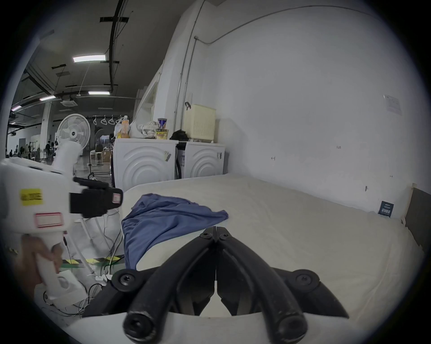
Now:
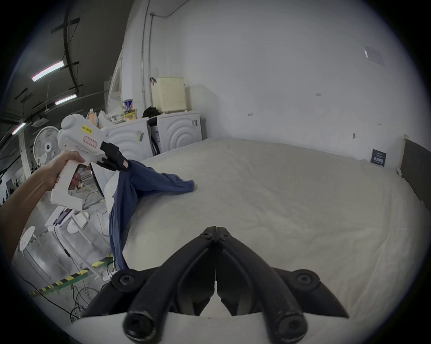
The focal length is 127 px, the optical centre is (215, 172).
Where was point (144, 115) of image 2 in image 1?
[173, 137]
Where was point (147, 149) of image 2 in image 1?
[171, 170]
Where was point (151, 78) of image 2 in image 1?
[186, 103]
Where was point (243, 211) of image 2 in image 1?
[261, 253]
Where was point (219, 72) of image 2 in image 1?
[250, 111]
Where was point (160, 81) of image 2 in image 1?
[194, 108]
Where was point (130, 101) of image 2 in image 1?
[165, 120]
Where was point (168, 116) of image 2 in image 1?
[197, 144]
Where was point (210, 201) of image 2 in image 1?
hidden
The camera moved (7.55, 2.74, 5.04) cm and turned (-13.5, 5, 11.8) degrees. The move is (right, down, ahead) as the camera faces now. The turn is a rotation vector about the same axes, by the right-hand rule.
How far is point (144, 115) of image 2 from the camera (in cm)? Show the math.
Match in image 1: (173, 137)
Lens distortion: too large to triangulate
Depth: about 121.7 cm
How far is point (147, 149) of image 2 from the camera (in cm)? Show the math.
Match in image 1: (171, 170)
Lens distortion: too large to triangulate
Depth: about 103.9 cm
